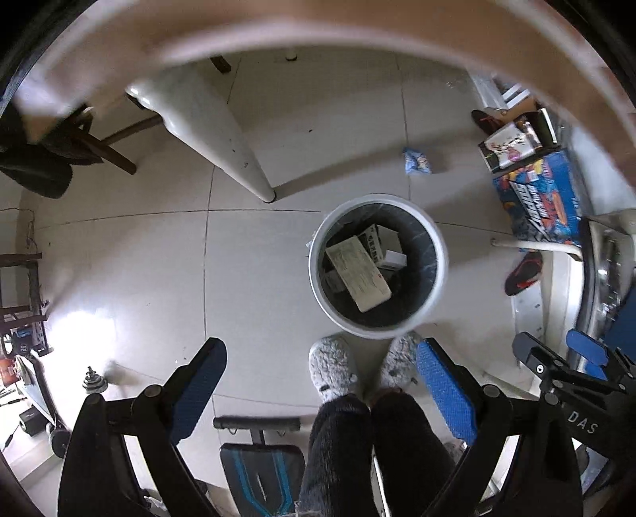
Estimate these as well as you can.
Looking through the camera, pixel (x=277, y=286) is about 26.1in away.
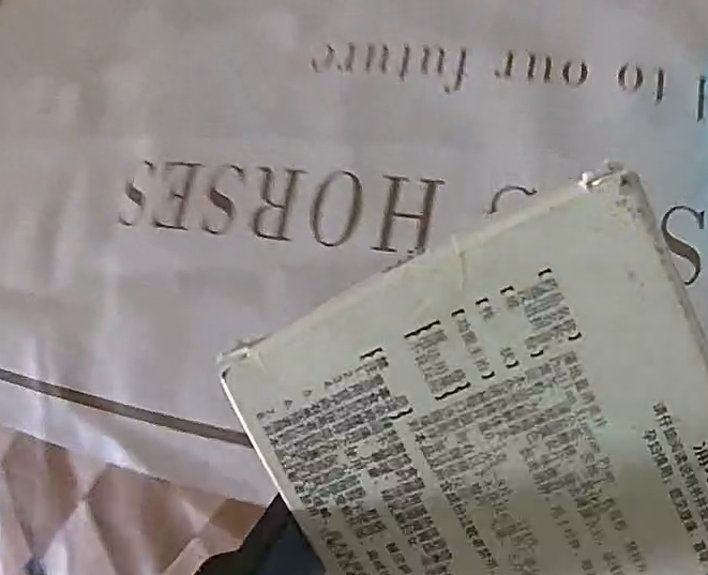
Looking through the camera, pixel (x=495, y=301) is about 3.8in away.
